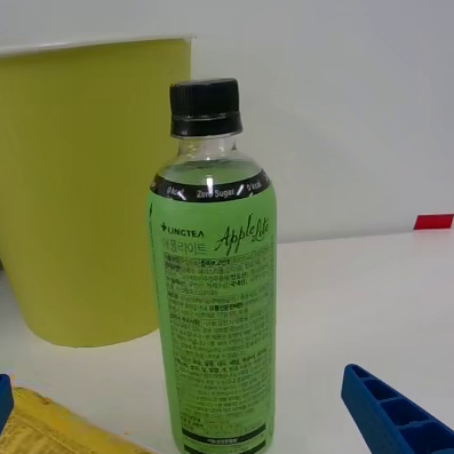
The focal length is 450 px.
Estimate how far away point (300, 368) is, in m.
0.33
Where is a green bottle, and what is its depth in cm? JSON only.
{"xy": [213, 227], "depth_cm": 18.9}
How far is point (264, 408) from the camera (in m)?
0.24
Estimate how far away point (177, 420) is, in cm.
25.5
